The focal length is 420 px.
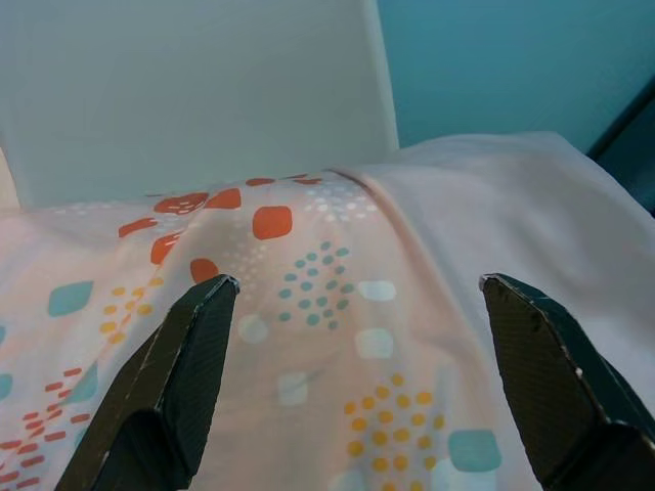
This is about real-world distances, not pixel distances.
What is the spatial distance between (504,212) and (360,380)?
0.16 metres

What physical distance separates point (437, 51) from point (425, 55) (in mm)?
13

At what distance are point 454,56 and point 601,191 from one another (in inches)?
7.54

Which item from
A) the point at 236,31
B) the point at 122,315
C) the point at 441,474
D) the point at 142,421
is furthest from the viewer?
the point at 236,31

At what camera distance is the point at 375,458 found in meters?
0.21

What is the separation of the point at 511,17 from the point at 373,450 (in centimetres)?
39.1

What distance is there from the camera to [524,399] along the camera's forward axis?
0.281 ft

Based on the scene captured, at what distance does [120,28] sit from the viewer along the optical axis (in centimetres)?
29.8

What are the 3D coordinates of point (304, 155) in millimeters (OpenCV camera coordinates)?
(-21, -81, 384)

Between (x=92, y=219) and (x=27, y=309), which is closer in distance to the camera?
(x=27, y=309)

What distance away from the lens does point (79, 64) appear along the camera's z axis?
1.005 ft

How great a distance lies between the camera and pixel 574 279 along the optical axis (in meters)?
0.26

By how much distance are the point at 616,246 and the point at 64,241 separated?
1.246ft

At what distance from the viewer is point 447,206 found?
11.59 inches

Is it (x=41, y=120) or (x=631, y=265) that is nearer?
(x=631, y=265)

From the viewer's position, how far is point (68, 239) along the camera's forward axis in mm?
292

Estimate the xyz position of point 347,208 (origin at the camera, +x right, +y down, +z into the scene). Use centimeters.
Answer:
(1.4, -2.6, 29.7)

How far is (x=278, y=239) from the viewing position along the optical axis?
0.931 feet

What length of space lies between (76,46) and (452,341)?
32.5cm

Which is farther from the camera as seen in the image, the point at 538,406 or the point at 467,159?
the point at 467,159

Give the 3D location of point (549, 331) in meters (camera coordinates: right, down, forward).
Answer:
(0.042, 0.017, 0.079)

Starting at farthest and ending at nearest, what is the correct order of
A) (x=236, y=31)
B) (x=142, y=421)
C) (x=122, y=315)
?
(x=236, y=31) > (x=122, y=315) > (x=142, y=421)

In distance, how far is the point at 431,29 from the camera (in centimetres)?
37.6
